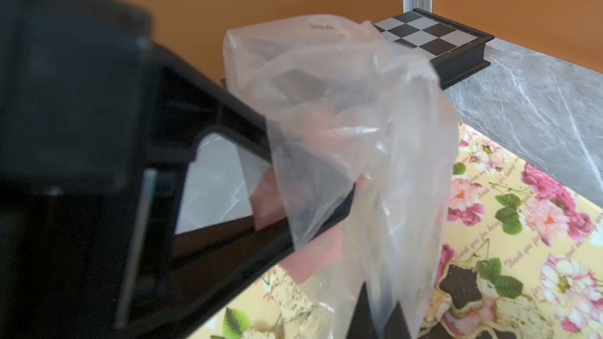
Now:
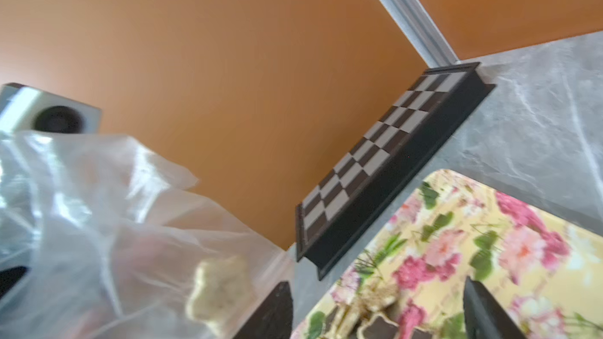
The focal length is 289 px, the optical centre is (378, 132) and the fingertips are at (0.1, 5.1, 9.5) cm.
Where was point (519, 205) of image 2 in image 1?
[553, 183]
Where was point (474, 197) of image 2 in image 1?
[491, 158]
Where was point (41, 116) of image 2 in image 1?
out of view
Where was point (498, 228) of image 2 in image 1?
[520, 194]
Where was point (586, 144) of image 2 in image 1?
[587, 152]
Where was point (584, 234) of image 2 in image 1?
out of view
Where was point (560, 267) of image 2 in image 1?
[585, 241]
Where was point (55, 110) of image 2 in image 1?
out of view
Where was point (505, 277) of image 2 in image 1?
[536, 238]
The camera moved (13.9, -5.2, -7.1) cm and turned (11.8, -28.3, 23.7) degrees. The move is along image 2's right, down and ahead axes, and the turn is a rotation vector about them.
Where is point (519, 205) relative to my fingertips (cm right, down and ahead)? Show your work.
Match in image 1: (553, 183)
Lens distortion: small
Corrected for the turn = (553, 183) rotated by (-11.8, 28.3, -23.7) degrees = (916, 126)
Disparity in x = 916 - 519 = 397 px
Pixels from centre = 916 - 378 = 538 px
Depth = (focal length * move right - pixels from centre * move ahead) / disparity = (289 * 13.9 - 538 * (-7.1)) / 397 = (4017.1 - (-3819.8)) / 397 = 7836.9 / 397 = 19.7 cm
Right of the camera ~ 9.7 cm
Down from the camera ~ 4.7 cm
Offset = (right, down, depth) - fingertips = (9.7, 4.7, 19.7) - (0.1, 5.1, 9.5) = (9.6, -0.4, 10.2) cm
Between the fingers? no
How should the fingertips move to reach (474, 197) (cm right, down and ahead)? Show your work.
Match in image 1: (491, 158)
Lens distortion: small
Corrected for the turn = (491, 158) rotated by (-11.8, 28.3, -23.7) degrees = (739, 134)
Disparity in x = 739 - 474 = 265 px
Pixels from centre = 739 - 378 = 361 px
Depth = (focal length * move right - pixels from centre * move ahead) / disparity = (289 * 13.9 - 361 * (-7.1)) / 265 = (4017.1 - (-2563.1)) / 265 = 6580.2 / 265 = 24.8 cm
Right of the camera ~ 8.3 cm
Down from the camera ~ 5.2 cm
Offset = (right, down, depth) - fingertips = (8.3, 5.2, 24.8) - (0.1, 5.1, 9.5) = (8.2, 0.1, 15.3) cm
Between the fingers? no
